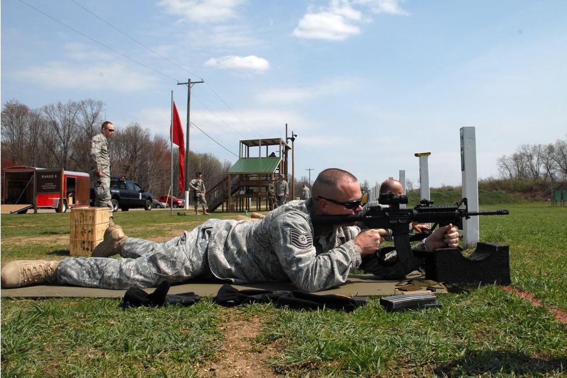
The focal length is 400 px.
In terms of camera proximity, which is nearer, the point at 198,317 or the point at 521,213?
the point at 198,317

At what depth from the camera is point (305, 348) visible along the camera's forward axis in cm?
226

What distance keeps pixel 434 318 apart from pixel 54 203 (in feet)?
83.1

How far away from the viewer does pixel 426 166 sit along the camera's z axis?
9031 millimetres

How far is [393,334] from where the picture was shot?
2.49 metres

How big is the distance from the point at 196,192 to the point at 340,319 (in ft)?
63.0

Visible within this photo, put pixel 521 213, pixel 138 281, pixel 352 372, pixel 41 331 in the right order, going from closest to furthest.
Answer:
pixel 352 372 < pixel 41 331 < pixel 138 281 < pixel 521 213

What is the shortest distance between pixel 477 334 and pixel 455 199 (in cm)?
5085

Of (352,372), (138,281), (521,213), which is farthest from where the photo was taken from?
(521,213)

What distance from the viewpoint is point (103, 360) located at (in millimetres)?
2186

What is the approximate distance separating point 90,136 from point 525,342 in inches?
2365

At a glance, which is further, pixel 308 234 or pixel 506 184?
pixel 506 184

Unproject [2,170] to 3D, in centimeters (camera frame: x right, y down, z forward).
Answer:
(-1994, -129, 2836)

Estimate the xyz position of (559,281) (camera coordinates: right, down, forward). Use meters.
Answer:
(2.61, 0.88, 3.78)

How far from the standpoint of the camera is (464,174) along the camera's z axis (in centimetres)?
621

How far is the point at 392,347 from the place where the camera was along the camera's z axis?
2266 millimetres

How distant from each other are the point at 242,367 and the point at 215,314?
94 centimetres

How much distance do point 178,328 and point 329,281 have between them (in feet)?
4.56

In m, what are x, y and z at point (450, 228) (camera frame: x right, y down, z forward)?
(1.64, 0.39, 3.91)

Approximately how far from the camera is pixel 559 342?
229 centimetres

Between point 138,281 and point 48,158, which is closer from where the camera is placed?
point 138,281

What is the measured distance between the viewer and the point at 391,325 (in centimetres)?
268

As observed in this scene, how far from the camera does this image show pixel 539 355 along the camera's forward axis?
85.6 inches
